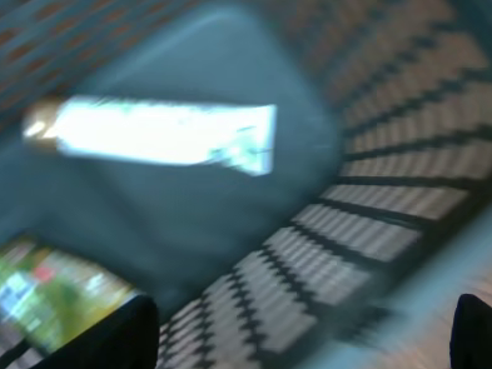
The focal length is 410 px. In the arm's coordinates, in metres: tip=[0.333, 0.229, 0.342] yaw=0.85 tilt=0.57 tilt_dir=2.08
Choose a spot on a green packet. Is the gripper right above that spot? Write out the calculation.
Green packet: at (48, 290)
Where the gripper would land: (230, 232)
Error right in the image ~ -0.150 m
Error up in the image ~ -0.046 m
Image right, in the arm's axes = (cos(yaw), sin(yaw)) = (cos(0.85), sin(0.85)) = (0.660, 0.751)
Image up, in the arm's axes = (-sin(yaw), cos(yaw)) = (-0.751, 0.660)
Move = error right * image right + error up * image up = -0.150 * (0.660, 0.751) + (-0.046) * (-0.751, 0.660) = (-0.064, -0.143) m
New position = tip + move = (0.333, 0.229) + (-0.064, -0.143) = (0.269, 0.086) m
Length of the move = sqrt((-0.064)**2 + (-0.143)**2) = 0.157 m
Lined up (within 0.02 m)? 0.157 >= 0.02, so no
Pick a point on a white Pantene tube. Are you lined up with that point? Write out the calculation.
White Pantene tube: at (162, 133)
Where the gripper would land: (230, 232)
Error right in the image ~ -0.065 m
Error up in the image ~ 0.091 m
Image right, in the arm's axes = (cos(yaw), sin(yaw)) = (cos(0.85), sin(0.85)) = (0.660, 0.751)
Image up, in the arm's axes = (-sin(yaw), cos(yaw)) = (-0.751, 0.660)
Move = error right * image right + error up * image up = -0.065 * (0.660, 0.751) + 0.091 * (-0.751, 0.660) = (-0.111, 0.011) m
New position = tip + move = (0.333, 0.229) + (-0.111, 0.011) = (0.222, 0.240) m
Length of the move = sqrt((-0.111)**2 + 0.011**2) = 0.112 m
Lined up (within 0.02 m)? 0.112 >= 0.02, so no
